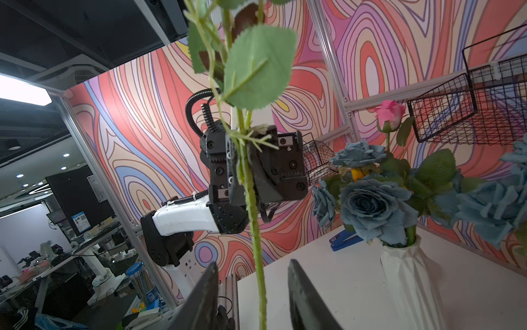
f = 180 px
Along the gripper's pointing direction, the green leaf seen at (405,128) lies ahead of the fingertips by 29.3 centimeters.
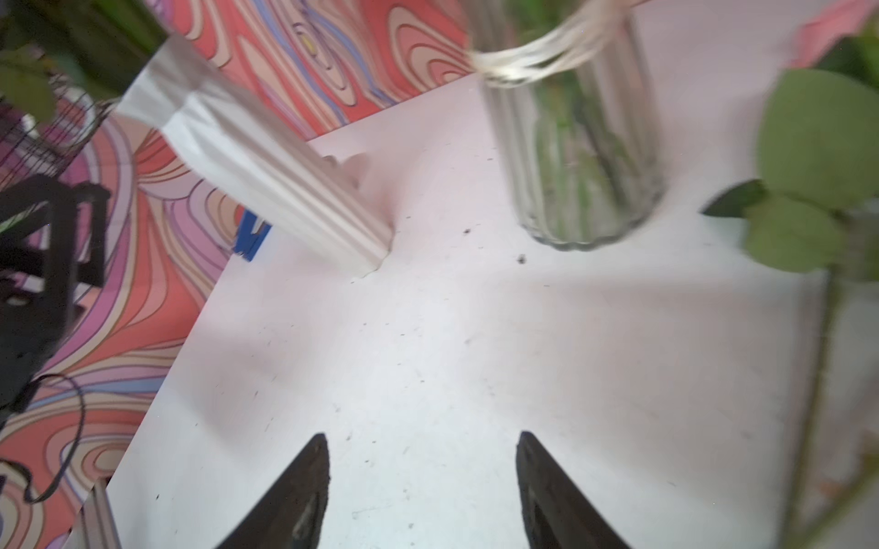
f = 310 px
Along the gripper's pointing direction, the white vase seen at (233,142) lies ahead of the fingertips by 19.8 centimeters.
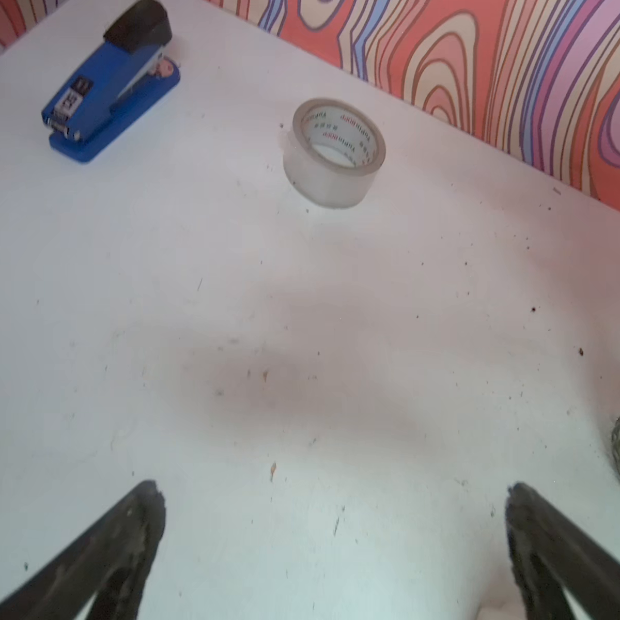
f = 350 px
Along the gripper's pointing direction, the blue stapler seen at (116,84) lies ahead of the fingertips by 27.4 centimeters.
